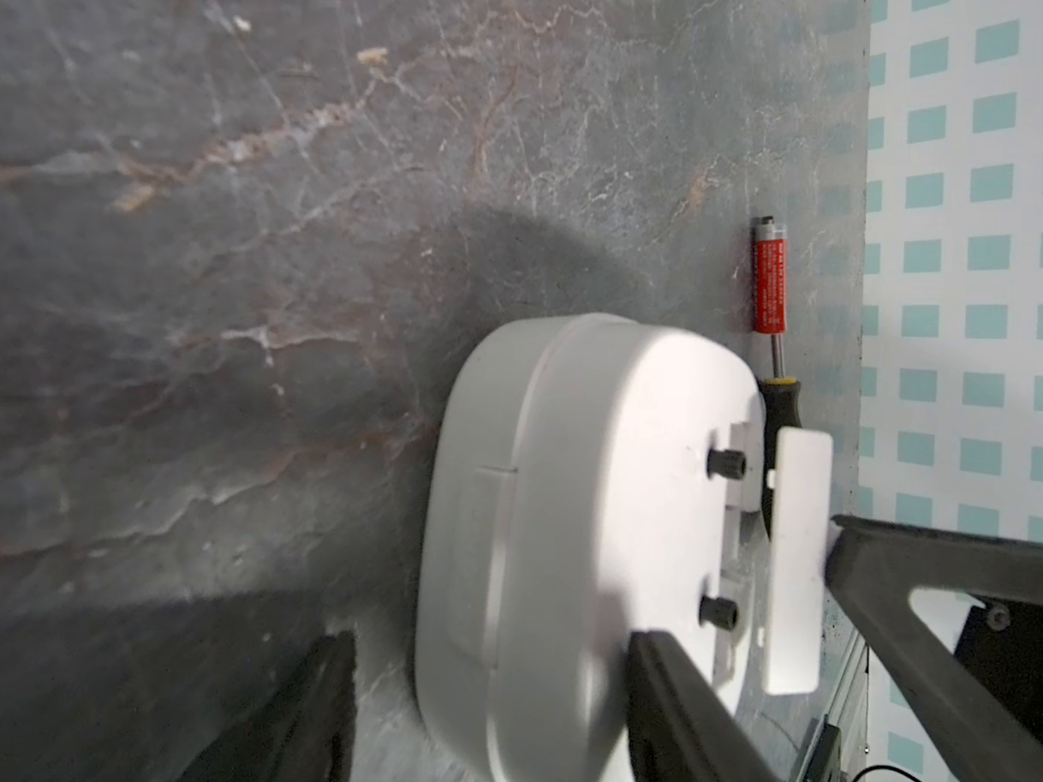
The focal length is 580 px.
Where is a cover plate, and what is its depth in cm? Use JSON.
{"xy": [797, 559], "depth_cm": 14.9}
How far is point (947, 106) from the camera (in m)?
0.55
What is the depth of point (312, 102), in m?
0.09
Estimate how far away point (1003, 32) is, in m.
0.52
